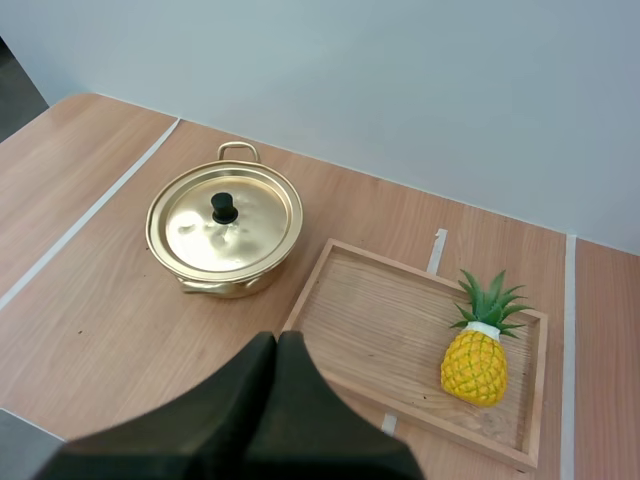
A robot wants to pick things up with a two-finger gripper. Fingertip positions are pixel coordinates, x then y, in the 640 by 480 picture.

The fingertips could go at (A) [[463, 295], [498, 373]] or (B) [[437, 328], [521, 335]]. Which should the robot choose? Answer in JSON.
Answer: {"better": "B", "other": "too_narrow"}

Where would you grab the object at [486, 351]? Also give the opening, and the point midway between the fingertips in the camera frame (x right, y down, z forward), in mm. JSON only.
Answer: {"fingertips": [[443, 330], [508, 348]], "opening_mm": 64, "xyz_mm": [151, 96, 384]}

